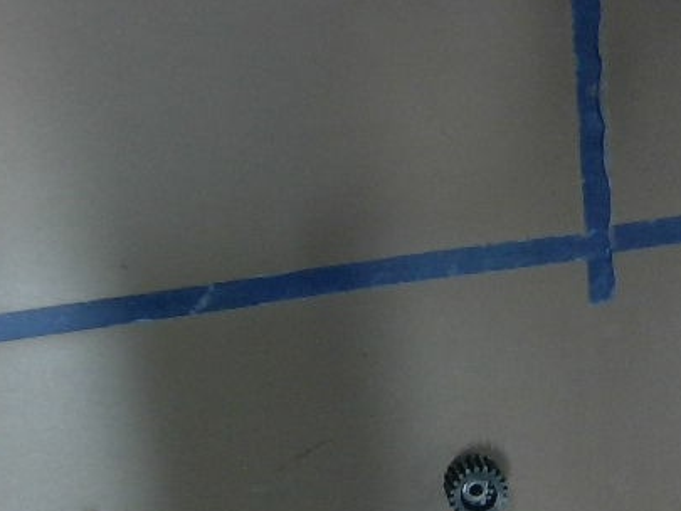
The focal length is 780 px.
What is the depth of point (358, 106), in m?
0.26
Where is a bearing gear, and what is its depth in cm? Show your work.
Location: (476, 486)
Edge pixels: (451, 507), (498, 467)
Size in the image = sqrt((498 - 451)^2 + (507 - 467)^2) = 62 px
Real size ≈ 2.3 cm
Distance = focal length * real size / size in the image = 780 * 2.3 / 62 = 28.9 cm
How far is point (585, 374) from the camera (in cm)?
28.4
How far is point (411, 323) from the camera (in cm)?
27.6
